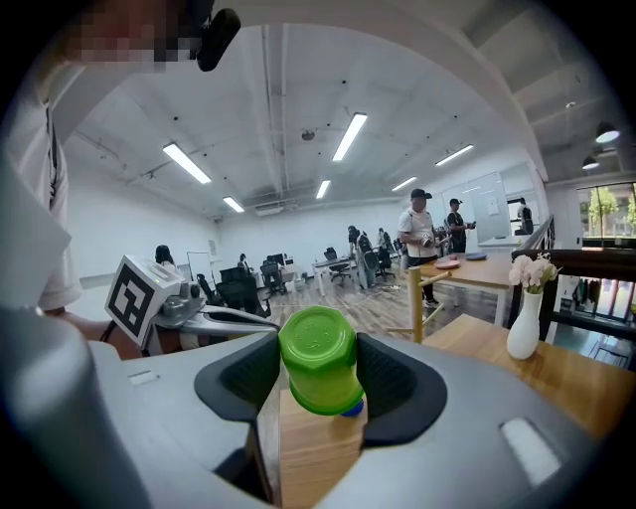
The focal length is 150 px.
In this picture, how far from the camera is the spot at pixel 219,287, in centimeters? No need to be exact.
That's 160 cm.

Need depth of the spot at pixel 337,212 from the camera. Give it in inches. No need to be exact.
Estimated at 219 in.

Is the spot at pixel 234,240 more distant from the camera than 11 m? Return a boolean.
False

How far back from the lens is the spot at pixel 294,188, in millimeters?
4735 mm from the camera.

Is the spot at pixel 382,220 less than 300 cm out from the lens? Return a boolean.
False

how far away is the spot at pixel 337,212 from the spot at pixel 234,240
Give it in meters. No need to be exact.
4.06 m or so.

